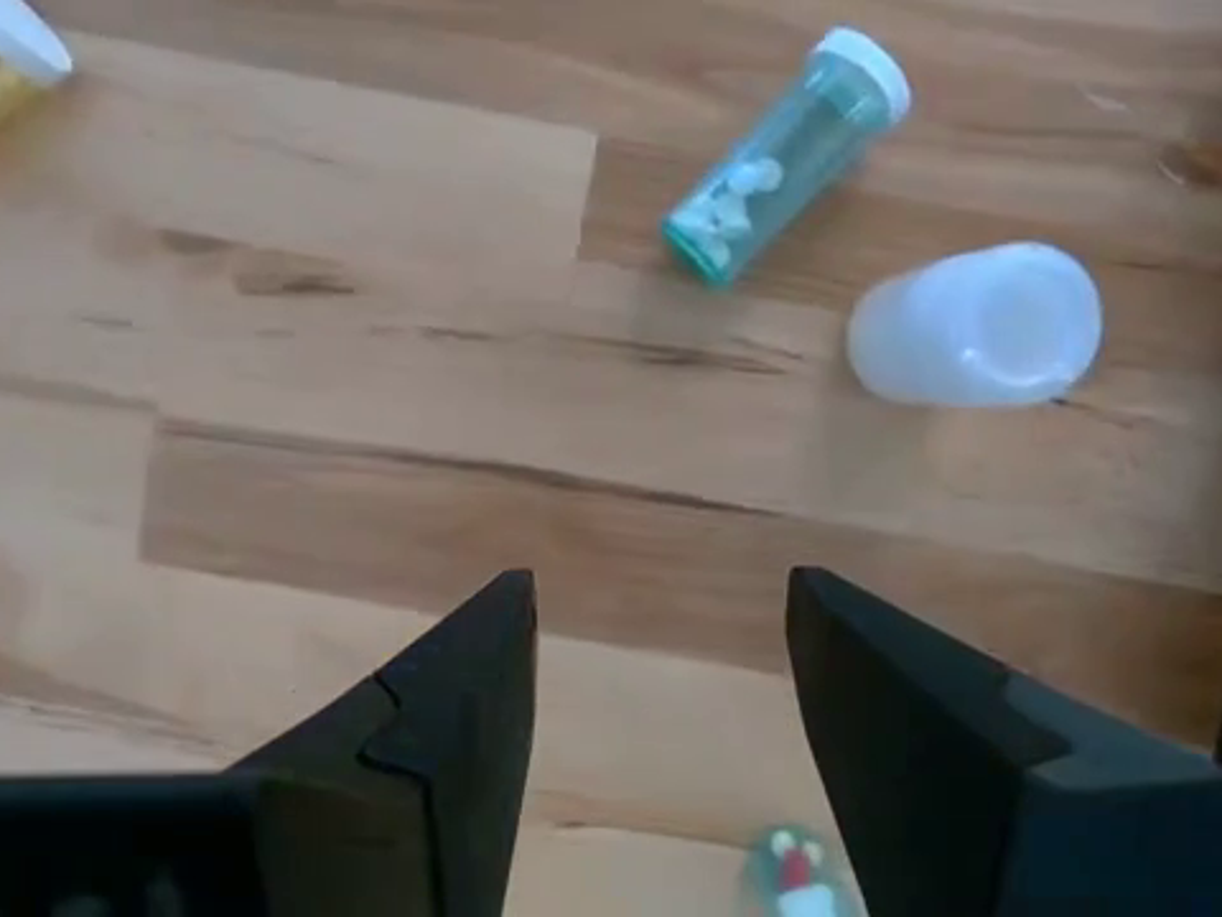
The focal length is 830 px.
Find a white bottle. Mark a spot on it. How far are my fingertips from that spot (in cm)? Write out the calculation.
Where the fingertips would meet: pixel (678, 600), depth ≈ 10.9 cm
White bottle: pixel (976, 324), depth ≈ 15.9 cm
Forward = object depth − fingertip depth = 15.9 − 10.9 = 5.0 cm
Right of the fingertips ≈ 6.3 cm
Down from the fingertips ≈ -4.5 cm
Straight-line distance = √(forward² + right² + down²) = √(5.0² + 6.3² + (-4.5)²) = 9.2 cm
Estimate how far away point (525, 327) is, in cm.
21.8
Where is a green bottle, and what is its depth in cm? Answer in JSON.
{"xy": [787, 156], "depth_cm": 20.1}
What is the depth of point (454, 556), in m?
0.223
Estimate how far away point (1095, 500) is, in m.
0.230
